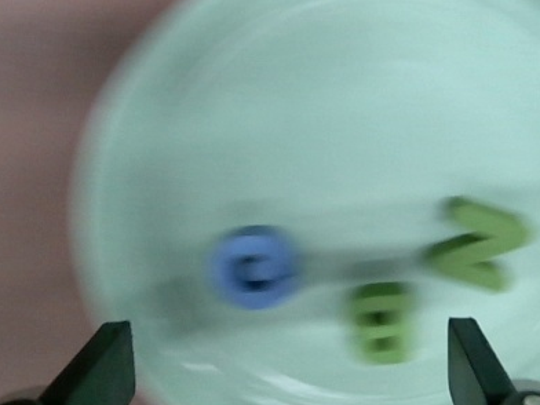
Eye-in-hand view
Is the blue letter at (251,266) sitting left or right of the fingertips?
[a] right
[b] left
b
Along the approach vector, what's the offset from the TCP to the blue letter at (251,266)?
[a] 67 mm
[b] 33 mm
b
